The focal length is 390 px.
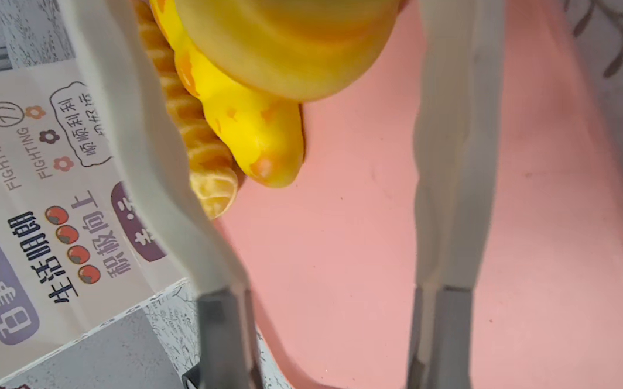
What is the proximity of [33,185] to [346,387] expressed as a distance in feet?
0.929

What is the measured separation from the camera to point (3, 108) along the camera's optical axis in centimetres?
34.1

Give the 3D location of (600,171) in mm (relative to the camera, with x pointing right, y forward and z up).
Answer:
(82, 105, 6)

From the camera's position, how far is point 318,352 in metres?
0.274

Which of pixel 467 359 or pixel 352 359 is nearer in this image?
pixel 467 359

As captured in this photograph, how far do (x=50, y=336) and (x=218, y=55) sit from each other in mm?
286

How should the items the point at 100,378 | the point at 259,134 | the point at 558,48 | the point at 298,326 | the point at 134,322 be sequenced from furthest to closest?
the point at 134,322
the point at 100,378
the point at 298,326
the point at 259,134
the point at 558,48

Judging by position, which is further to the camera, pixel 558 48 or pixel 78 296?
pixel 78 296

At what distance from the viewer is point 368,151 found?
17.3 cm

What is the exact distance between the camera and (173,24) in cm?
18.4

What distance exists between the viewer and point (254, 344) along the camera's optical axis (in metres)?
0.068

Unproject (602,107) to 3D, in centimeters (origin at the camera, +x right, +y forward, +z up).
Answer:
(8.0, 10.4, 2.2)

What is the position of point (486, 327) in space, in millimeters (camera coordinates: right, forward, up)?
(74, 155, -52)

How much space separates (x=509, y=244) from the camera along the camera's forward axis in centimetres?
13.5

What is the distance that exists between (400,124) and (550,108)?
0.180ft

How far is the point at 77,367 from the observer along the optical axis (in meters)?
0.727

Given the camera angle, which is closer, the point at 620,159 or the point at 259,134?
the point at 620,159

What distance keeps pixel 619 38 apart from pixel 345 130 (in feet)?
0.338

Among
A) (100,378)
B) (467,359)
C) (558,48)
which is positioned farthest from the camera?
(100,378)

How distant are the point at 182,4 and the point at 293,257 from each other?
16.2cm

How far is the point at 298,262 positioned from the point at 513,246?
142 millimetres

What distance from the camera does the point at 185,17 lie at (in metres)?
0.118

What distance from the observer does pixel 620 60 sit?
9.9 cm
